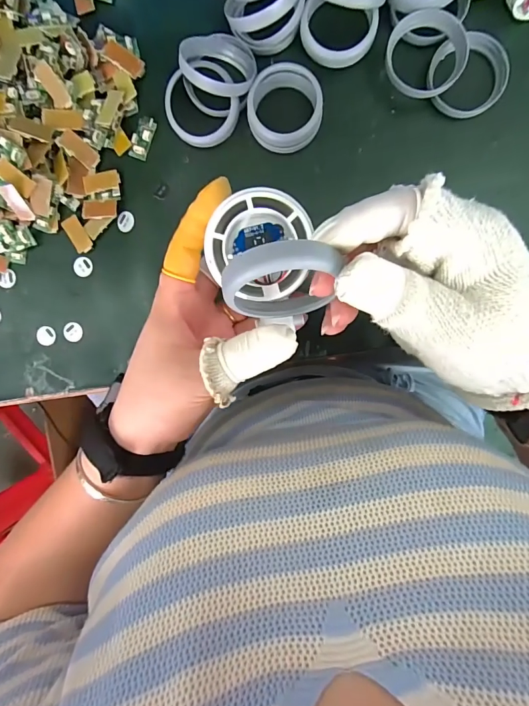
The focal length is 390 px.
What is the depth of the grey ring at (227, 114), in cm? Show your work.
Endpoints: (165, 94), (234, 129)
Actual span ≈ 6.2 cm
Span in the image = √((234 − 165)² + (129 − 94)²) = 77 px
Depth = focal length × actual span / span in the image = 390 × 6.2 / 77 = 31.4 cm
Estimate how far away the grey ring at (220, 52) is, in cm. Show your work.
Endpoints: (179, 65), (256, 65)
Actual span ≈ 6.1 cm
Span in the image = 256 − 179 = 77 px
Depth = focal length × actual span / span in the image = 390 × 6.1 / 77 = 30.9 cm
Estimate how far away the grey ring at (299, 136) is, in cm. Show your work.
Endpoints: (284, 62), (284, 153)
Actual span ≈ 7.3 cm
Span in the image = 153 − 62 = 91 px
Depth = focal length × actual span / span in the image = 390 × 7.3 / 91 = 31.3 cm
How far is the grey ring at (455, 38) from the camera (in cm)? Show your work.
Endpoints: (427, 8), (426, 99)
Actual span ≈ 6.9 cm
Span in the image = √((427 − 426)² + (99 − 8)²) = 91 px
Depth = focal length × actual span / span in the image = 390 × 6.9 / 91 = 29.6 cm
